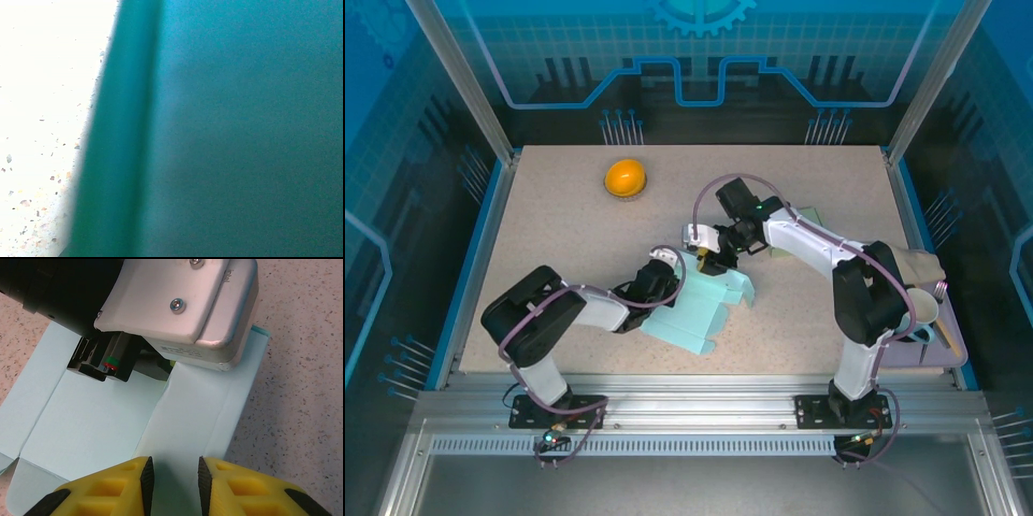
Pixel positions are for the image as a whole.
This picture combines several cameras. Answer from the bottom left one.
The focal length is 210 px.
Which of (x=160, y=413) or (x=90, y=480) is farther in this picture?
(x=160, y=413)

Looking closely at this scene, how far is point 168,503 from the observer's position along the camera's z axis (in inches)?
3.60

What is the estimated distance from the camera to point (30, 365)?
0.206 metres

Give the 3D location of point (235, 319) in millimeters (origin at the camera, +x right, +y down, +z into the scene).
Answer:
(21, -23, 70)

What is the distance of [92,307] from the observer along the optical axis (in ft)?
0.360

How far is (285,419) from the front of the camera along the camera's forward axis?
0.651 feet

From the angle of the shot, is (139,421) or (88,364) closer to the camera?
(88,364)

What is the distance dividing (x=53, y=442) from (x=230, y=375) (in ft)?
0.568

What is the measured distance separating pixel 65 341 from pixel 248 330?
0.187 meters

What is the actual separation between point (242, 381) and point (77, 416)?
157 mm

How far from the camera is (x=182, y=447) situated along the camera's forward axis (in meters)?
0.096

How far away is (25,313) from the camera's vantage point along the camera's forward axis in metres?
0.219

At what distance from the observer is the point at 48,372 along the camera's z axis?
0.671ft

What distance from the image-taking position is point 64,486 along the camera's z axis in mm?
65

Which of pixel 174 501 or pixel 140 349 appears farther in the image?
pixel 140 349

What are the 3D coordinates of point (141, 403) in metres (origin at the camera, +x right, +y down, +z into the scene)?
(-0.029, 0.013, 0.198)

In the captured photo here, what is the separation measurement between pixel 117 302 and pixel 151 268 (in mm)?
23
